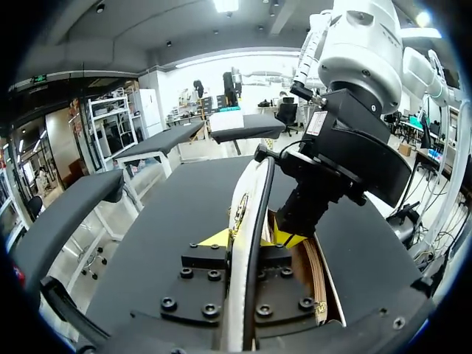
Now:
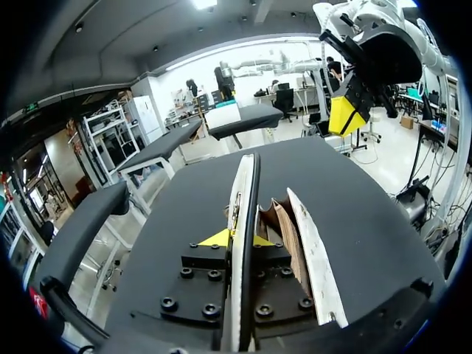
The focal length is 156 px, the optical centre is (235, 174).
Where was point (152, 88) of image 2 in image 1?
[159, 82]
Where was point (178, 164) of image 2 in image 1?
[175, 162]
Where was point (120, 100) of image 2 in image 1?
[126, 89]
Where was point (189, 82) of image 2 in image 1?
[196, 82]
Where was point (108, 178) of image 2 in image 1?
[103, 164]
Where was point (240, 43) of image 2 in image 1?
[253, 52]
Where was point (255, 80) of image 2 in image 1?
[262, 90]
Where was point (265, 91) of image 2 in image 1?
[270, 102]
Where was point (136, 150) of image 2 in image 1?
[134, 142]
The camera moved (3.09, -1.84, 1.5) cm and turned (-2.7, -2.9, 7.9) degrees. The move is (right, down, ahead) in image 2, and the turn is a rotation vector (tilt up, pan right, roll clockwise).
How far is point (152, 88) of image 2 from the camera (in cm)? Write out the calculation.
Match in image 1: (159, 82)
Lens distortion: too large to triangulate
Depth ≈ 387.1 cm
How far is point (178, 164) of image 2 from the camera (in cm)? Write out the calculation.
Match in image 1: (175, 162)
Lens distortion: small
Without the rotation = (175, 162) rotated by (2.7, 2.9, -7.9) degrees = (182, 163)
Parallax in x = 182 - 178 = 4 px, too small to triangulate
Depth ≈ 297.9 cm
